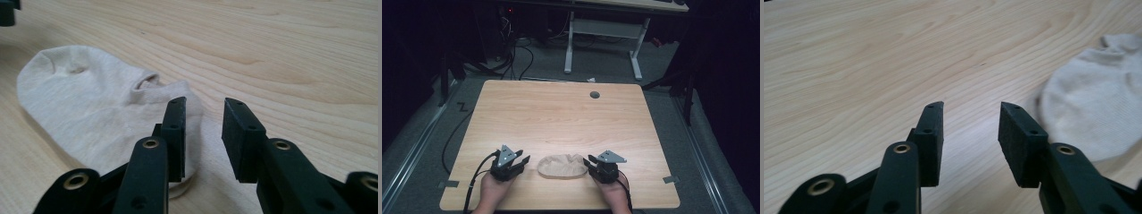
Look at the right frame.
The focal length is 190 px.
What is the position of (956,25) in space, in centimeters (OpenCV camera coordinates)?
(0.5, -11.5, 27.1)

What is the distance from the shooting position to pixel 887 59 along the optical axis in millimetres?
225

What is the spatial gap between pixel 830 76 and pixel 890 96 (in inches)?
3.11

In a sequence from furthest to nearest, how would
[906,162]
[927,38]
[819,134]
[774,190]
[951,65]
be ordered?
[927,38], [951,65], [819,134], [774,190], [906,162]

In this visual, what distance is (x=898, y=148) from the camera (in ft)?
0.237

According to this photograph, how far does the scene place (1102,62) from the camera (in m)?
0.204

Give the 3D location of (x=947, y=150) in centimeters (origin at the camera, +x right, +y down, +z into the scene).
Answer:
(-0.4, 3.4, 15.2)

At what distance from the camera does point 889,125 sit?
0.549ft

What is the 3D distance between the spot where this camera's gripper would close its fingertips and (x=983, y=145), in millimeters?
49

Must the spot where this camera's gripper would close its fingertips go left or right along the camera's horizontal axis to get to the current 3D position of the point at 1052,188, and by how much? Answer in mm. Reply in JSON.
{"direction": "right", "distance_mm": 25}

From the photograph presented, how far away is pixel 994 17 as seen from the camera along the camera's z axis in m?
0.284

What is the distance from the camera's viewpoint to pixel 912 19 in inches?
11.23

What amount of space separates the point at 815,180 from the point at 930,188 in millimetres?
88

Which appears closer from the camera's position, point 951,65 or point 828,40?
point 951,65

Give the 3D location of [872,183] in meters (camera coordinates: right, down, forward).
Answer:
(-0.028, 0.026, 0.066)

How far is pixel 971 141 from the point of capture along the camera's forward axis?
0.156 meters

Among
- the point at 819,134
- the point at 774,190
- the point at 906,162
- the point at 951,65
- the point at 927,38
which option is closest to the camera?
the point at 906,162

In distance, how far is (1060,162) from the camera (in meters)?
0.062

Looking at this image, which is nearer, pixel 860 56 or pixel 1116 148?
pixel 1116 148

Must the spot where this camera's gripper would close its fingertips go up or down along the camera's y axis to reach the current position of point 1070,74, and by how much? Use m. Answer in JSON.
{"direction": "up", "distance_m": 0.040}

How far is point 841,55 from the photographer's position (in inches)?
9.11

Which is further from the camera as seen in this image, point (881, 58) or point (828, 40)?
point (828, 40)

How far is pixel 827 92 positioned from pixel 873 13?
0.558ft

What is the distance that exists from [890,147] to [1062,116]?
147 mm

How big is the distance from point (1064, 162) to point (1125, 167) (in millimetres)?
122

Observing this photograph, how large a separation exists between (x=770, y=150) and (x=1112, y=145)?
0.267m

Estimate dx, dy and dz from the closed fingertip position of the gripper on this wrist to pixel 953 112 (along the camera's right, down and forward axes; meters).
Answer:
(-0.009, -0.003, 0.062)
